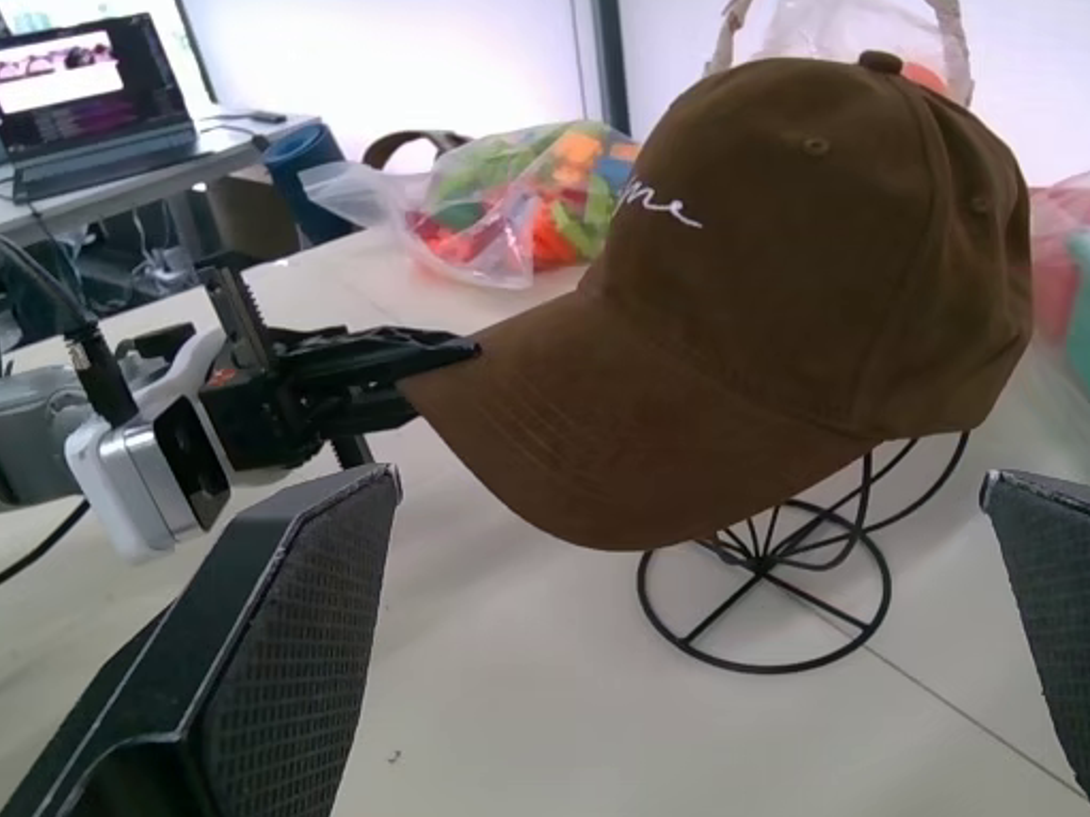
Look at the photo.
### Explaining to a person looking back at the camera: is the laptop @ (75, 105) on their right or left relative to the cap @ (805, 293)?
right

### If you slide a card upward over the picture from the bottom, which of the laptop @ (75, 105) or the cap @ (805, 293) disappears later?
the laptop

### If the laptop @ (75, 105) tows the brim @ (606, 442) behind it, which way is the pair heading in the image, left or right?
left

### Suppose the lens faces south horizontally: is the cap @ (805, 293) more to the east or west of the image centre?
west

